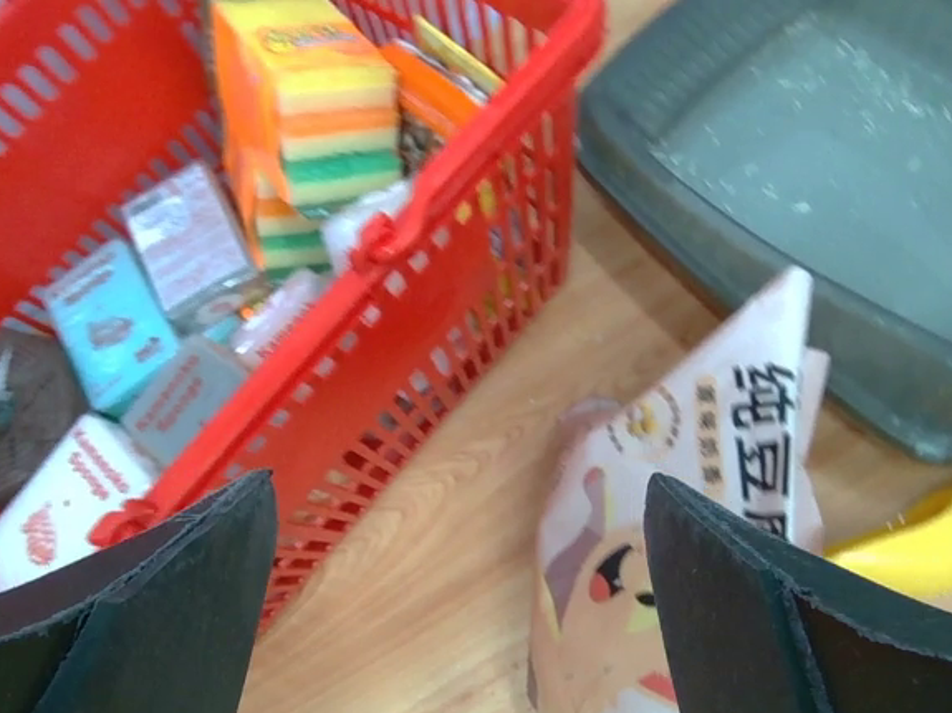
Question: You're trying to reach the cat-printed bag at 717,425. Move left or right?
A) right
B) left
Answer: A) right

Question: Ignoring left-right and up-down, how far ahead of the fingers along the approach axis is the cat-printed bag at 717,425?
A) 113 millimetres
B) 229 millimetres
C) 56 millimetres
Answer: A) 113 millimetres

